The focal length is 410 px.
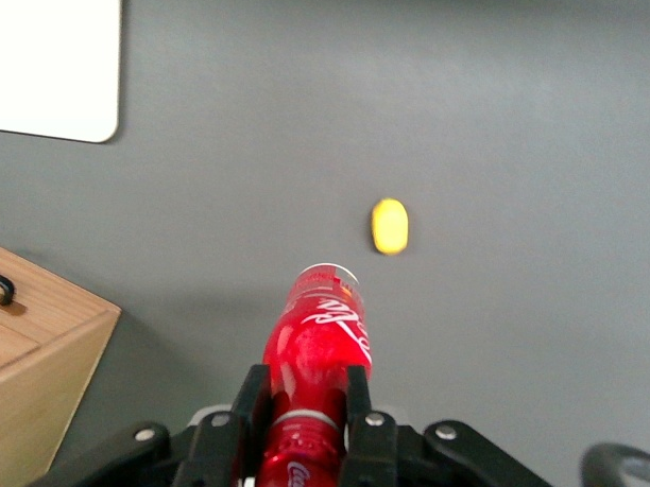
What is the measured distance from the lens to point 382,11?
578 mm

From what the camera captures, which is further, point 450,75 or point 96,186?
point 96,186

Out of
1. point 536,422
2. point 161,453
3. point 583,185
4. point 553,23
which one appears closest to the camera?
point 161,453

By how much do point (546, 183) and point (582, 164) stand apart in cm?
5.8

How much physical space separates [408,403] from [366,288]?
0.217 meters

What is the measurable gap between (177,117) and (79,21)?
18.9 centimetres

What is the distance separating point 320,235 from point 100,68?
0.407 metres

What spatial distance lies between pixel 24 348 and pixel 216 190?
1.043 ft

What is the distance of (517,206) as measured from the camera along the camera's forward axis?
0.623m

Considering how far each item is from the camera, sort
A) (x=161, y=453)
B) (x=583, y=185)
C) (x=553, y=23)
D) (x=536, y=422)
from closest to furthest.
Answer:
(x=161, y=453)
(x=553, y=23)
(x=583, y=185)
(x=536, y=422)

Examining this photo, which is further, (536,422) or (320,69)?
(536,422)

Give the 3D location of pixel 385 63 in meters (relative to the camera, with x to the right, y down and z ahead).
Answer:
(0.087, -0.261, 0.591)

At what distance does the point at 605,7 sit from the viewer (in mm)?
570

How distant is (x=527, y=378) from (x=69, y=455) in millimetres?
812

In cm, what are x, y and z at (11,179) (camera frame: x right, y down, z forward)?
(-49.1, -10.0, 63.9)

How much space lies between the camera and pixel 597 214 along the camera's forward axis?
24.47 inches

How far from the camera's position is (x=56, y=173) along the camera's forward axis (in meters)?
0.635

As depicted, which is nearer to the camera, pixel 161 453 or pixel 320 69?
pixel 161 453

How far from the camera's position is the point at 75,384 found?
632mm

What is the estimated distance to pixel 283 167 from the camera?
2.043 ft

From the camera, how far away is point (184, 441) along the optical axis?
0.102m

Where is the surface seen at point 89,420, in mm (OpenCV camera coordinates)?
(-413, 312, 712)

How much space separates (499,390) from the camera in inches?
26.73
